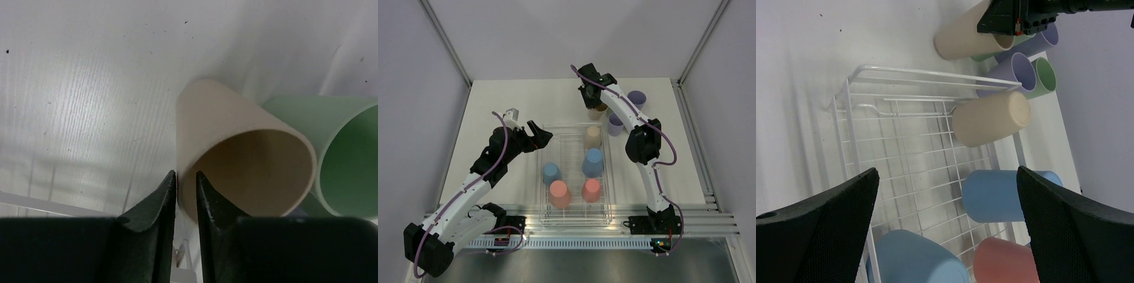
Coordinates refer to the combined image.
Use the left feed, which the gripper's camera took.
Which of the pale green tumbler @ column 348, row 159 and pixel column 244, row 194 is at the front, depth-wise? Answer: Pixel column 244, row 194.
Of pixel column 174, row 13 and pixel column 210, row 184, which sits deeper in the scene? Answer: Pixel column 174, row 13.
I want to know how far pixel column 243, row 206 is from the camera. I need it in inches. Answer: Roughly 6.2 in.
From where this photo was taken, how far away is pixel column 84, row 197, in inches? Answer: Roughly 10.8 in.
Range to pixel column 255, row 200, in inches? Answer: Roughly 6.3 in.
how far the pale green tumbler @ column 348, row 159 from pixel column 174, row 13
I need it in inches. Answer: Roughly 8.3 in.
